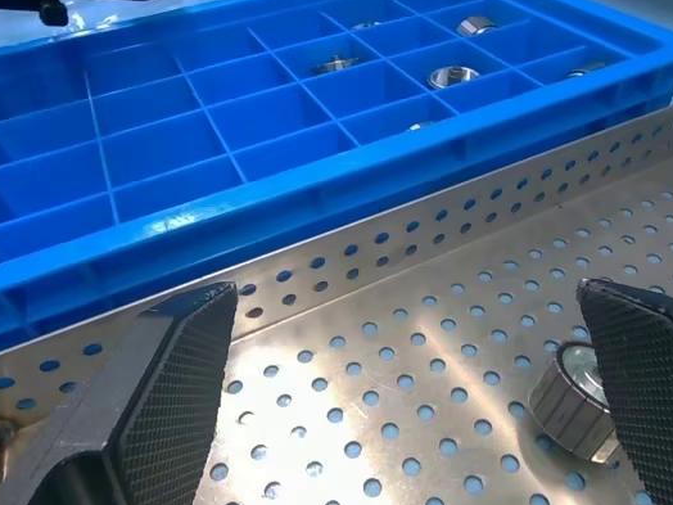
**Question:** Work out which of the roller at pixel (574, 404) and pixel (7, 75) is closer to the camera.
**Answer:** the roller at pixel (574, 404)

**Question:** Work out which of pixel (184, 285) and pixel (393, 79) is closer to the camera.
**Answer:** pixel (184, 285)

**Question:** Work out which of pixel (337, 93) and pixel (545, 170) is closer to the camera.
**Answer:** pixel (545, 170)

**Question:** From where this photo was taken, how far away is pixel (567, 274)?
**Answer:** 25.4 cm

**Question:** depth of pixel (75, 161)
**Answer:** 28.3 cm

